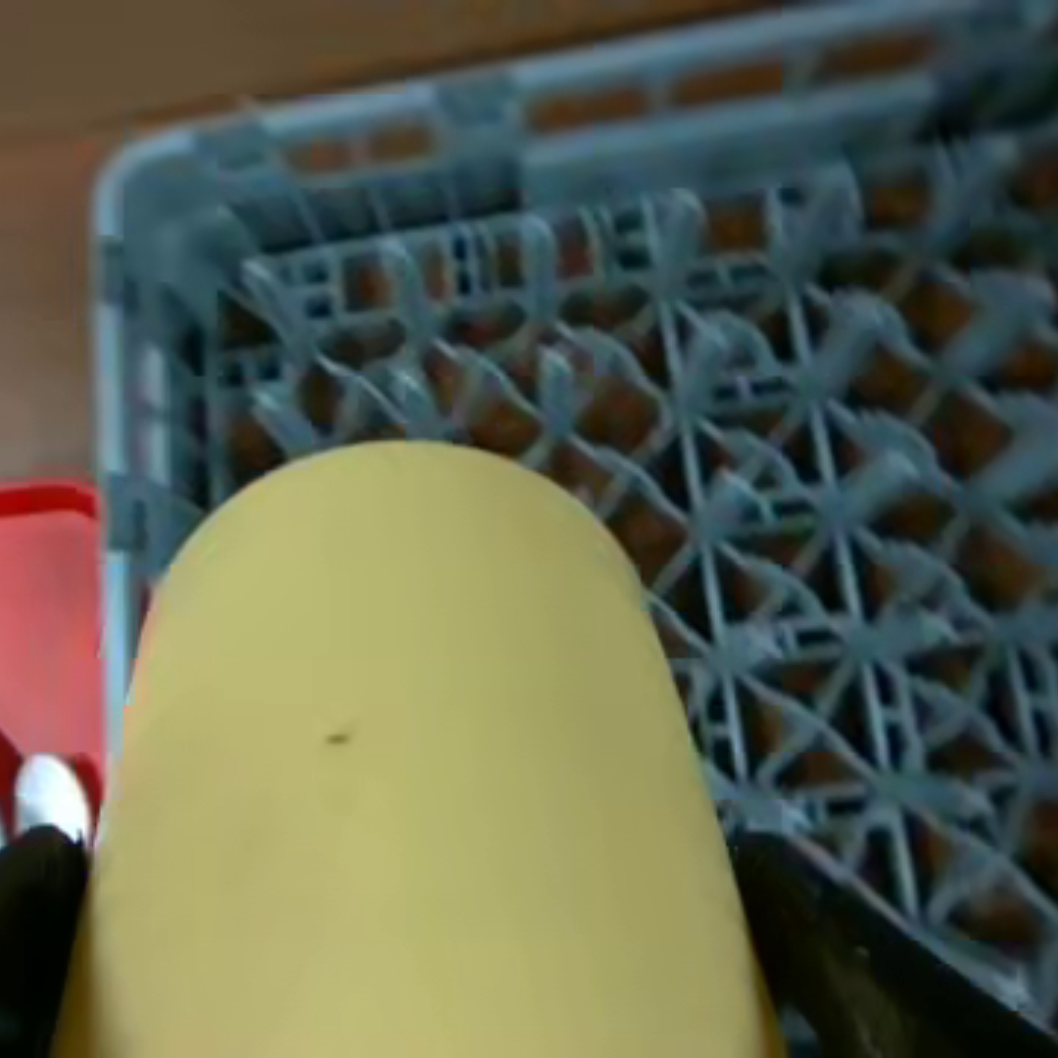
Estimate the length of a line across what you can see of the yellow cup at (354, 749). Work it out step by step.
True size ≈ 5.3 cm
Opposite edges: (124, 749), (695, 749)
Apparent size = 695 - 124 = 571 px
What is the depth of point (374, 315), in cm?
42.8
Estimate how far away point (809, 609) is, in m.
0.371
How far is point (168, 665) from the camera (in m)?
0.093
